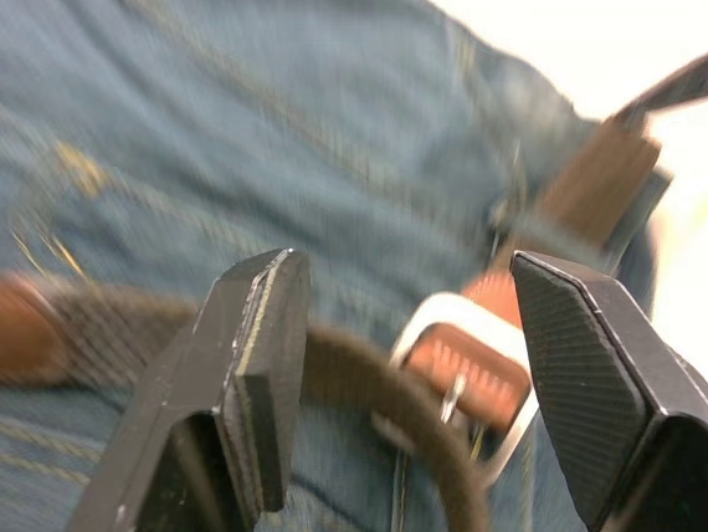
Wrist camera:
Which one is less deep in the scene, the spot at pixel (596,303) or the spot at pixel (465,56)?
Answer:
The spot at pixel (596,303)
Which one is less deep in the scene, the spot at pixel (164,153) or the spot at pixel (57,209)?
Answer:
The spot at pixel (57,209)
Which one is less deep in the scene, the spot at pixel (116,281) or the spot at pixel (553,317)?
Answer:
The spot at pixel (553,317)
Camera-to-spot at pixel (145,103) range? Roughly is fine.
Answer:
21 centimetres
